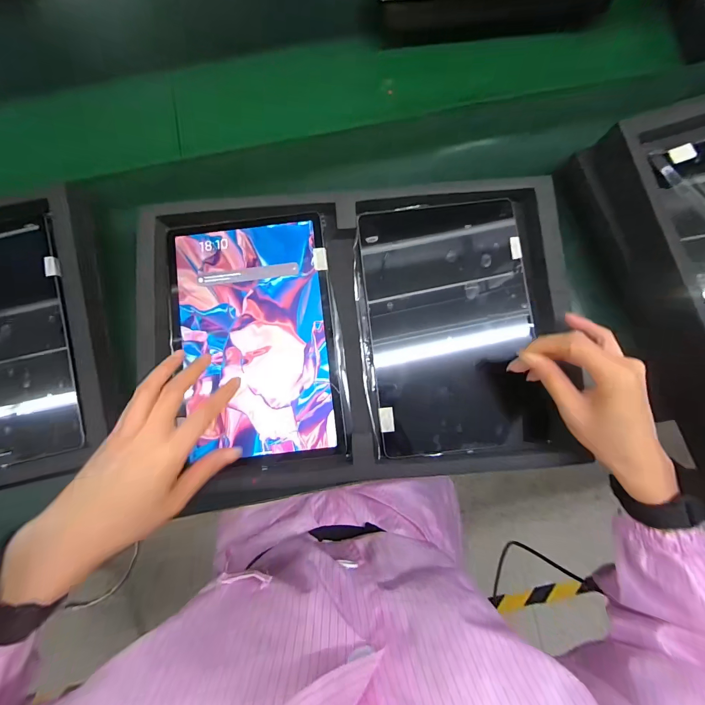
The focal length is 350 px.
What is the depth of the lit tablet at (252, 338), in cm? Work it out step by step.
Endpoints: (241, 224), (265, 456)
True span: about 24.1 cm
Span in the image = sqrt((265 - 241)^2 + (456 - 224)^2) = 233 px
Depth = focal length * true span / span in the image = 350 * 24.1 / 233 = 36.2 cm
